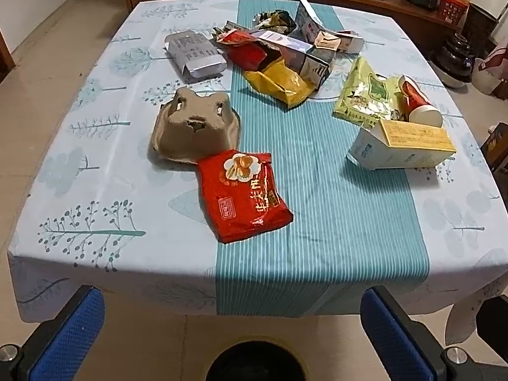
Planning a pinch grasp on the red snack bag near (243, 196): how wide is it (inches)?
about 3.0in
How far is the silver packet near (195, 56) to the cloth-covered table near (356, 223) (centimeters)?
about 33.9cm
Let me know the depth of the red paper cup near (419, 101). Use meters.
about 0.356m
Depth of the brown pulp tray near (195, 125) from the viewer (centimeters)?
about 32.8cm
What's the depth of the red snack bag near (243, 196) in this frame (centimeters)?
about 31.0cm
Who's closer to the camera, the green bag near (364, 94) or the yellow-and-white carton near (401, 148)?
the yellow-and-white carton
